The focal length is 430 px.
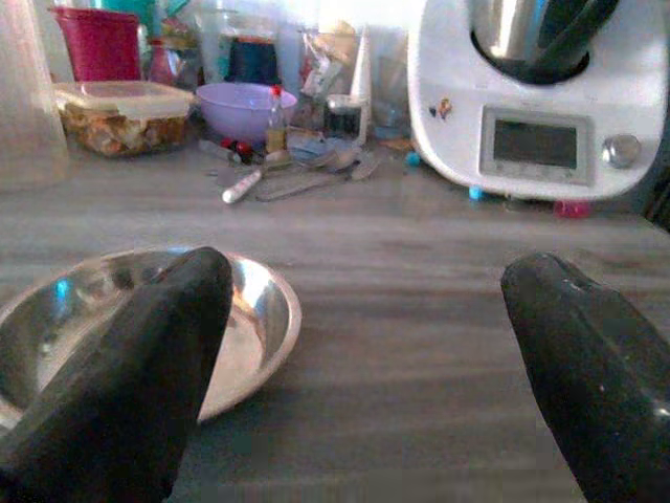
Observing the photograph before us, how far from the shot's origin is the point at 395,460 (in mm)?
177

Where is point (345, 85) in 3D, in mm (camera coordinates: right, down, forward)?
(17, -248, 653)

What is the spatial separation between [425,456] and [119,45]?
0.635 metres

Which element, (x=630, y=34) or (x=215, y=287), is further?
(x=630, y=34)

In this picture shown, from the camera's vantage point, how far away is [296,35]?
65.9 cm

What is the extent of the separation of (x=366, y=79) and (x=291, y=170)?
0.790ft

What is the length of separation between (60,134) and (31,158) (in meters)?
0.034

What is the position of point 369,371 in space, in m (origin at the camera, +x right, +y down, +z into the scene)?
(0.018, 0.066, 0.222)

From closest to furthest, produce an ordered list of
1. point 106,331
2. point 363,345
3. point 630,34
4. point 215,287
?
point 106,331 → point 215,287 → point 363,345 → point 630,34

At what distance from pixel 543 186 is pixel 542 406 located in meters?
0.424

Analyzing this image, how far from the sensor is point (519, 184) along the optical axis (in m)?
0.454

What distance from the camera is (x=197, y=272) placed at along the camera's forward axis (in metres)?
0.084

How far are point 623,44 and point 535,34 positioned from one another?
114 millimetres

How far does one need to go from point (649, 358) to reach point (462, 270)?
274 mm

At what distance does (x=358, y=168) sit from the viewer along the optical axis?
1.733 feet

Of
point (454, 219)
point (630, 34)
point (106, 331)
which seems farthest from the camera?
point (630, 34)

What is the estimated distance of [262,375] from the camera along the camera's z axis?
0.577ft

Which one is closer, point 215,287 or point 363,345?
point 215,287

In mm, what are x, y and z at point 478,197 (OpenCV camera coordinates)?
(162, -55, 479)

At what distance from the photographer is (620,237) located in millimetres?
419

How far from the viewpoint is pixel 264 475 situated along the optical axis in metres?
0.166

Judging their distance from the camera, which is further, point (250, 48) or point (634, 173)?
point (250, 48)

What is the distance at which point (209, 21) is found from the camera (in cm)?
65.2
